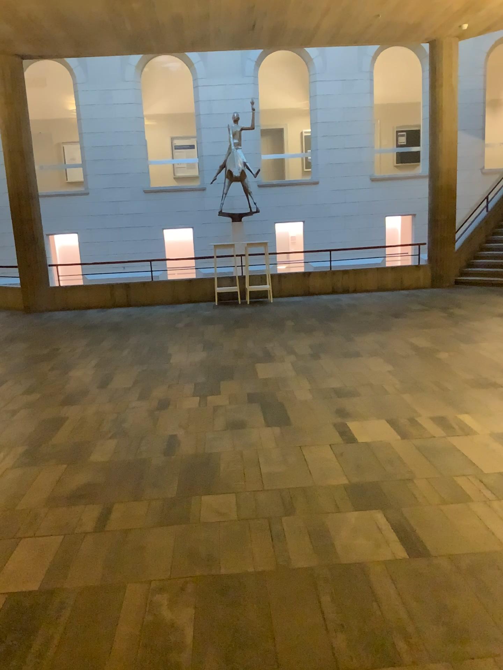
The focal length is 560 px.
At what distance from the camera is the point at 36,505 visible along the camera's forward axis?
3182 millimetres

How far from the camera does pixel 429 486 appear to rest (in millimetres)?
3162

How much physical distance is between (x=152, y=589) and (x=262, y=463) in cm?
134

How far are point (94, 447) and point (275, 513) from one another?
160 cm

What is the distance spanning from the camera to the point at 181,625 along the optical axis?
7.13 feet

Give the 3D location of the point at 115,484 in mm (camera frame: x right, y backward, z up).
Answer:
(-824, -3393, -956)

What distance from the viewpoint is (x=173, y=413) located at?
463 cm

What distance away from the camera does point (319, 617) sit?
2.18 metres

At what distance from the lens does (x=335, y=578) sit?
2408 mm

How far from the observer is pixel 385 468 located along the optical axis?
3.43 metres

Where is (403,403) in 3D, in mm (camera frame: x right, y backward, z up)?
(1263, -4590, -623)

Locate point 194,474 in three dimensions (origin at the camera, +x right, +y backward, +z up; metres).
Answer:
(-0.36, -3.50, -0.92)

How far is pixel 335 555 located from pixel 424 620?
0.53 meters

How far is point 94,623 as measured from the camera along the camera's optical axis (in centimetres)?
221

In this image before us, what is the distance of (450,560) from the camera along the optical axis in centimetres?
250

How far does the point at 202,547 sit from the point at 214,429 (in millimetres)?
1584
